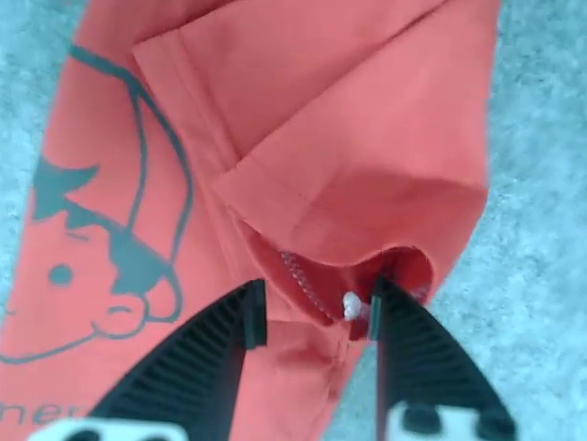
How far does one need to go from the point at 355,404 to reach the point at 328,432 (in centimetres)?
2.1

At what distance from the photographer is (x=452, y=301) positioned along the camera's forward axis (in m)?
0.18

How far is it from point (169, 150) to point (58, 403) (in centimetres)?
13.3

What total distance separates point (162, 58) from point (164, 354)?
3.55 inches

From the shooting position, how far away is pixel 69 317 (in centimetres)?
18.0

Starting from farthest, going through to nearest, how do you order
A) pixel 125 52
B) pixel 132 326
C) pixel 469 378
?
pixel 132 326 → pixel 125 52 → pixel 469 378

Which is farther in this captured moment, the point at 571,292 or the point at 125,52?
the point at 571,292

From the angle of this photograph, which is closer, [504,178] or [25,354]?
[504,178]

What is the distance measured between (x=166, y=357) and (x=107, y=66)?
0.323ft

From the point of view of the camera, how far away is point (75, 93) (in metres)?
0.14

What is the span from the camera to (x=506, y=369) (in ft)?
0.61

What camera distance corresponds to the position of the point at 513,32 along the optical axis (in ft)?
0.47

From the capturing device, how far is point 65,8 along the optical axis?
0.486 ft

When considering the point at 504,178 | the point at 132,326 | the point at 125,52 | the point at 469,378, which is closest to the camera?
the point at 469,378

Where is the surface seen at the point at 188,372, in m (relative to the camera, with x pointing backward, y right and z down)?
(-0.092, -0.023, 0.033)

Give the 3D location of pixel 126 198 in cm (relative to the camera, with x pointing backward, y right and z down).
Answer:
(-16.1, -6.3, -0.8)

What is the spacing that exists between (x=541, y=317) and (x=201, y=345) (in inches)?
5.76

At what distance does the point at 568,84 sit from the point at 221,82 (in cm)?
11.9

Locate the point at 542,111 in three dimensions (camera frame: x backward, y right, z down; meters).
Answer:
(-0.152, 0.088, -0.038)

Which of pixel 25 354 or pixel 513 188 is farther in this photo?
pixel 25 354

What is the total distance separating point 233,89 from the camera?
0.14 meters

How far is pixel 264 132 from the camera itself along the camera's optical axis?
14.2 cm

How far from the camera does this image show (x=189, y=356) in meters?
0.10
